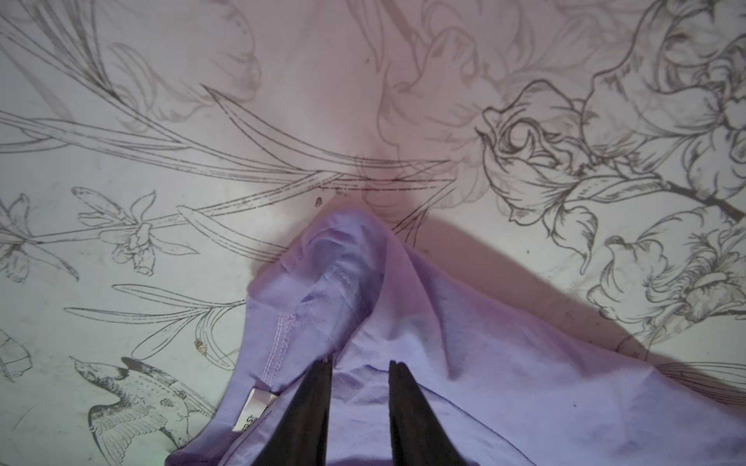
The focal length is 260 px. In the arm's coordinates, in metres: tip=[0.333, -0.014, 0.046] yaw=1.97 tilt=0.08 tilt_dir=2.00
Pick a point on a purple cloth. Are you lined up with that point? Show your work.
Purple cloth: pixel (345, 303)
Going straight down, the gripper lands at: (356, 308)
Offset right in the picture ≈ -0.005 m
Offset up in the picture ≈ 0.003 m
Picture right, in the arm's axes = (cos(yaw), sin(yaw)) = (cos(1.97), sin(1.97)) = (-0.389, 0.921)
Picture up, in the arm's axes = (-sin(yaw), cos(yaw)) = (-0.921, -0.389)
Move = offset right × picture right + offset up × picture up = -0.005 × (-0.389, 0.921) + 0.003 × (-0.921, -0.389) = (-0.001, -0.006) m
New position = tip + move = (0.333, -0.014) + (-0.001, -0.006) = (0.332, -0.020) m
Distance to move = √((-0.001)² + (-0.006)²) = 0.006 m
Lined up (within 0.02 m)? 0.006 < 0.02, so yes
